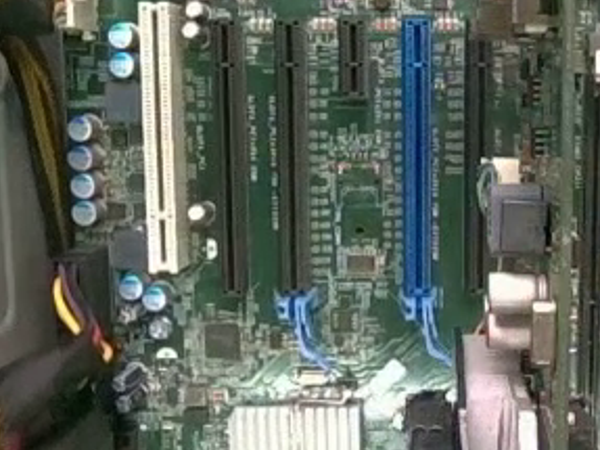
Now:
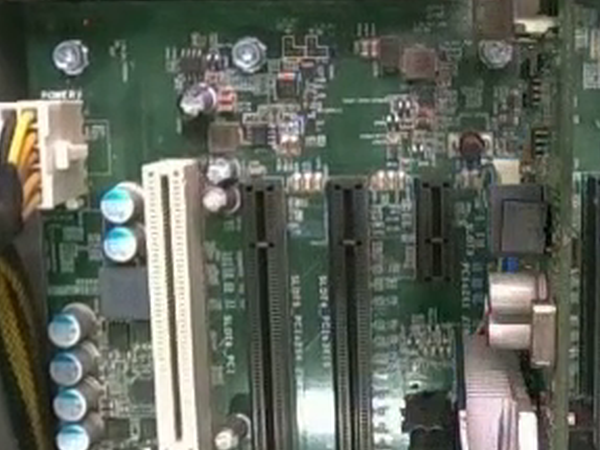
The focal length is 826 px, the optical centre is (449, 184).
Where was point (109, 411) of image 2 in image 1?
[111, 197]
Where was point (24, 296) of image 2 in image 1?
[51, 97]
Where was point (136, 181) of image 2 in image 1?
[134, 18]
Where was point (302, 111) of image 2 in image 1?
out of view
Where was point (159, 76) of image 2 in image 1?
out of view
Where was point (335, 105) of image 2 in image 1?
out of view
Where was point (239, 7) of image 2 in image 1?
out of view
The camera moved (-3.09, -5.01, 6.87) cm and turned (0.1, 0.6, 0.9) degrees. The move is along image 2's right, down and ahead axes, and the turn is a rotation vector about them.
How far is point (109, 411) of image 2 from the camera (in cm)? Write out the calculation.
In image 1: (111, 197)
Lens distortion: small
With the camera's turn undone = (111, 197) rotated by (-0.1, -0.6, -0.9) degrees = (101, 204)
Disparity in y = 204 − 411 = -207 px
Pixels from centre = 204 − 184 = 20 px
Depth = (focal length × move down − pixels from centre × move ahead) / disparity = (826 × (-5.01) − 20 × 6.87) / (-207) = (-4138.26 − 137.4) / (-207) = -4275.66 / (-207) = 20.7 cm
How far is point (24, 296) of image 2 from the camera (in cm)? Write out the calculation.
In image 1: (51, 97)
Lens distortion: small
With the camera's turn undone = (51, 97) rotated by (-0.1, -0.6, -0.9) degrees = (39, 104)
Disparity in y = 104 − 296 = -192 px
Pixels from centre = 104 − 184 = -80 px
Depth = (focal length × move down − pixels from centre × move ahead) / disparity = (826 × (-5.01) − (-80) × 6.87) / (-192) = (-4138.26 − (-549.6)) / (-192) = -3588.66 / (-192) = 18.7 cm
